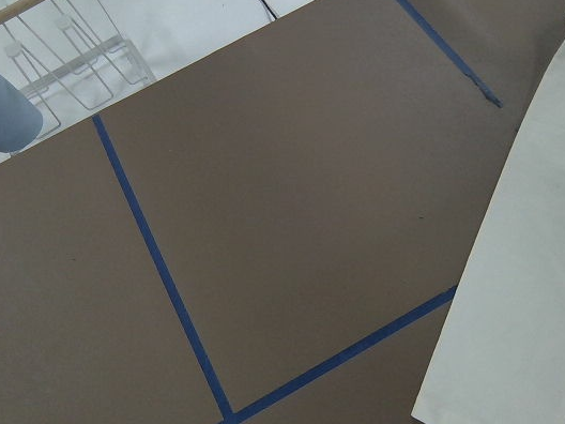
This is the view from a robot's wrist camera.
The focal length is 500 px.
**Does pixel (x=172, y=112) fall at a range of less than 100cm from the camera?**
Yes

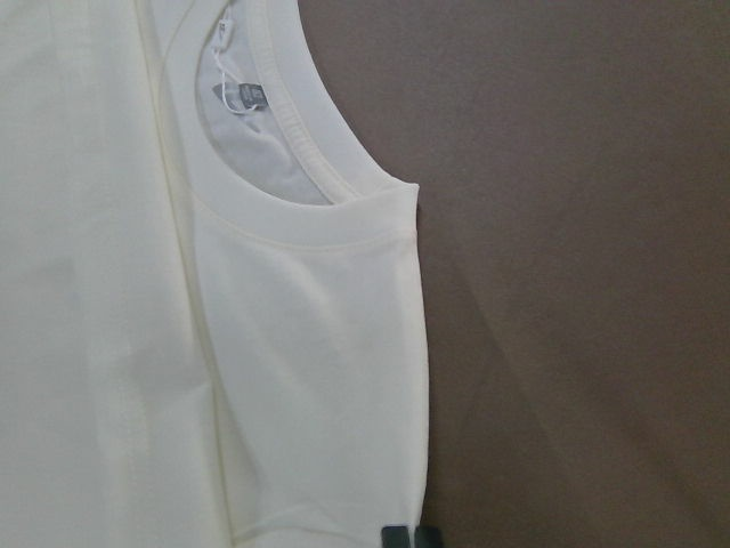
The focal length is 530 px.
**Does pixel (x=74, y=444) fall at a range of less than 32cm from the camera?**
Yes

